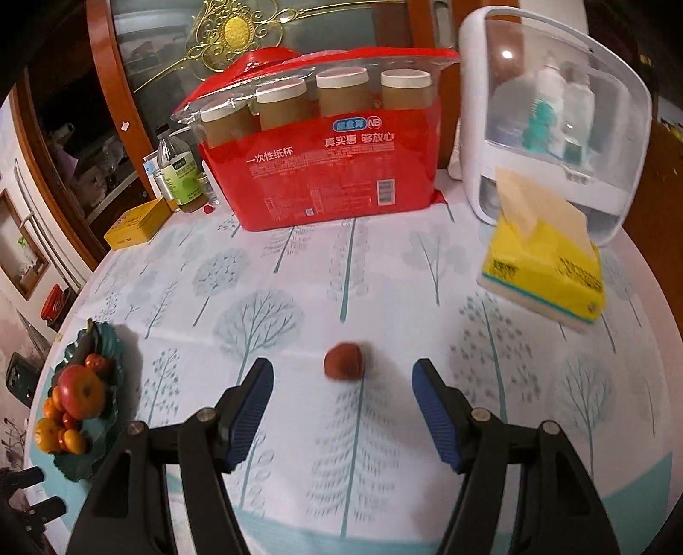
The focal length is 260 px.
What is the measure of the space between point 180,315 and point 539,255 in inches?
15.21

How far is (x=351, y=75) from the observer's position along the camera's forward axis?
0.623 ft

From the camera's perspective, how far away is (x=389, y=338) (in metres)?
0.22

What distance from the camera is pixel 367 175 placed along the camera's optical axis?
280 millimetres

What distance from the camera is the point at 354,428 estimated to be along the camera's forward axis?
0.17 metres

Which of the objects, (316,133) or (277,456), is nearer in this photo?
(277,456)

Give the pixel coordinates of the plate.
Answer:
(106, 341)

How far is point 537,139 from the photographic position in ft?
0.73

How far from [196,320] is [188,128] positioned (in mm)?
316

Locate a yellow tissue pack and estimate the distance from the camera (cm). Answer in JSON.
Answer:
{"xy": [546, 273], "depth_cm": 17.7}

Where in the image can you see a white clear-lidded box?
(550, 127)

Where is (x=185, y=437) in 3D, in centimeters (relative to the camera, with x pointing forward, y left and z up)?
(6.0, 4.8, -4.4)

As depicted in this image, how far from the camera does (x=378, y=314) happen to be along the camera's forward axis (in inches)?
9.32

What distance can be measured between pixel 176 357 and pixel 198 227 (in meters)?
0.26

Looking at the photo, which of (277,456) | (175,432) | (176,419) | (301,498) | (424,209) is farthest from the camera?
(424,209)

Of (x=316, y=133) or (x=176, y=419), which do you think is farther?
(x=316, y=133)

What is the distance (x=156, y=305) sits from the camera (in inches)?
11.53

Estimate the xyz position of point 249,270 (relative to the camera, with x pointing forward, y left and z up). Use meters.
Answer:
(0.303, 0.113, 0.029)

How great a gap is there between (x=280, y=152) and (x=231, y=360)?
0.22m

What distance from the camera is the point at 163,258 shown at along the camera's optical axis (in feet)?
1.20
